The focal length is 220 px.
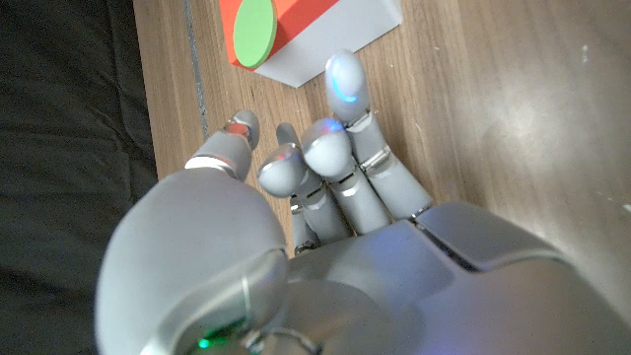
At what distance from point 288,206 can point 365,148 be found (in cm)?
17.6

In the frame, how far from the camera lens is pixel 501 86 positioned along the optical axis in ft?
0.444

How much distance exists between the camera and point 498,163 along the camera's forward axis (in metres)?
0.139

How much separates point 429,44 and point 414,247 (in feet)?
0.493

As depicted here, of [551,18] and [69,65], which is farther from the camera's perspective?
[69,65]

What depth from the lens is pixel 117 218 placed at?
488 millimetres

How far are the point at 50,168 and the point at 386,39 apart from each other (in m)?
0.622

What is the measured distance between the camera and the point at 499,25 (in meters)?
0.133

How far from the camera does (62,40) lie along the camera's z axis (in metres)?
0.456

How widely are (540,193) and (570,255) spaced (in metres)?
0.034

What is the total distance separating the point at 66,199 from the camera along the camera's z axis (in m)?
0.436

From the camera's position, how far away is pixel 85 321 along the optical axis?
17.19 inches

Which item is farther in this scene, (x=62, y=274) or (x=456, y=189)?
(x=62, y=274)

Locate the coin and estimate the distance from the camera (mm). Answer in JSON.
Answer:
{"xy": [254, 32], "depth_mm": 149}

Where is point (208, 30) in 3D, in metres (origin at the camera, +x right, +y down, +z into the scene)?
(-0.158, -0.218, 0.340)

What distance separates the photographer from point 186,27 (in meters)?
0.383

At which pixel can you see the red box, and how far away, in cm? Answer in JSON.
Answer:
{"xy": [325, 29], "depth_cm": 15.9}

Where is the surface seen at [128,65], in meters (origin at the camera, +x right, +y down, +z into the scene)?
(-0.442, -0.263, 0.533)
